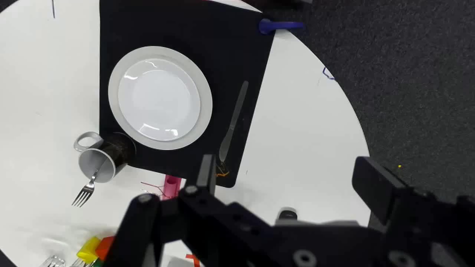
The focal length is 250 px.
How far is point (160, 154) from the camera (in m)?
0.664
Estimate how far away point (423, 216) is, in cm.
9.2
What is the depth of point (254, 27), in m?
0.533
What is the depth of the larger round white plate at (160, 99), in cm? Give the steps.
Physical size ≈ 24.3 cm
Edges: (160, 46), (160, 149)
Size in pixels = 149 − 46 = 103 px
Distance from the camera = focal length × physical size / size in pixels = 250 × 24.3 / 103 = 59.0 cm
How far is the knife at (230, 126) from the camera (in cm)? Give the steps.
Physical size ≈ 21.3 cm
Edges: (220, 160), (245, 81)
Size in pixels = √((245 − 220)² + (160 − 81)²) = 83 px
Distance from the camera = focal length × physical size / size in pixels = 250 × 21.3 / 83 = 64.2 cm
